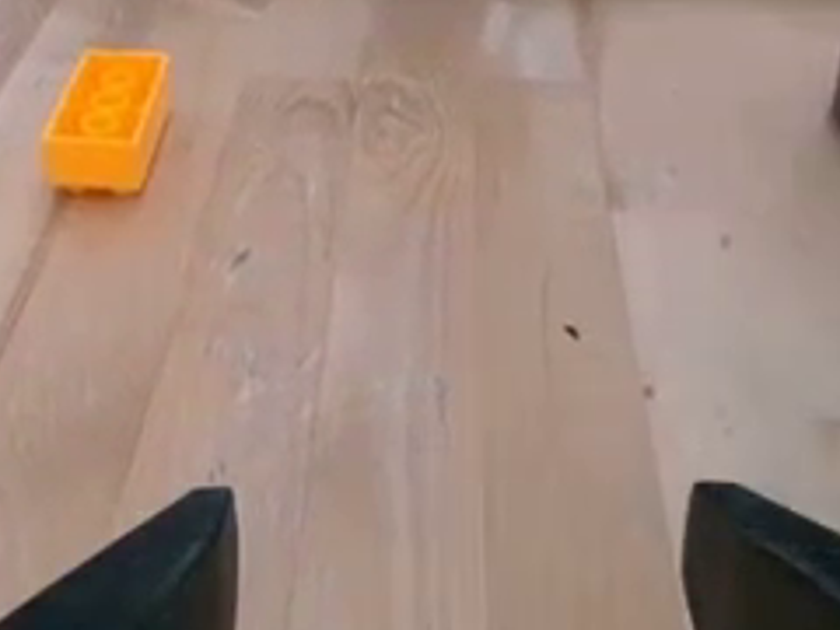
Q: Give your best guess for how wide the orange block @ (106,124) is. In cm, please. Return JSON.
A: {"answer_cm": 3.9}
